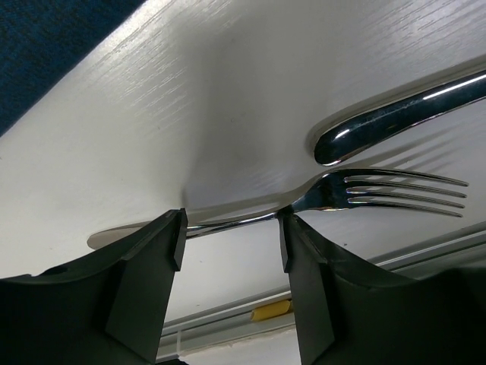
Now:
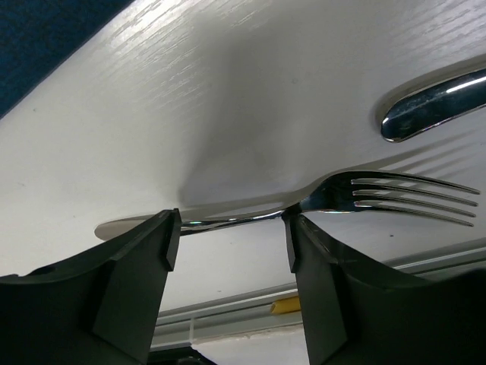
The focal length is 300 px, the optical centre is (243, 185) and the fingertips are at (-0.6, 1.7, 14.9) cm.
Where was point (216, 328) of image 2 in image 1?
[202, 339]
